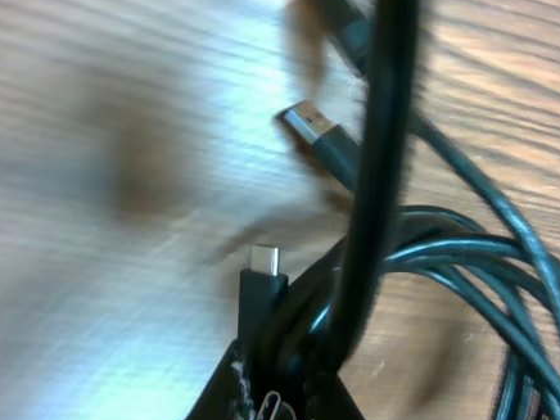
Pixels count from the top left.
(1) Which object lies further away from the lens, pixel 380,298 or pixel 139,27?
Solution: Pixel 380,298.
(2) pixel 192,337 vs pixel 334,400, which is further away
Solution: Pixel 192,337.
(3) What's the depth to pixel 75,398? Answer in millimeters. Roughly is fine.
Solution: 141 millimetres.
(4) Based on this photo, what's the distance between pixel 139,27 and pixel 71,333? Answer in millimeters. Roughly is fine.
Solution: 101 millimetres.
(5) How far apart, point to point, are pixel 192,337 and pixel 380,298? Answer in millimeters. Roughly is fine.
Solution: 73 millimetres.
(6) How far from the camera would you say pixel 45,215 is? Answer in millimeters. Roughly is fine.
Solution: 131 millimetres.
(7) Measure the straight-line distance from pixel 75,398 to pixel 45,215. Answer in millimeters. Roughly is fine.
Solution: 64 millimetres.
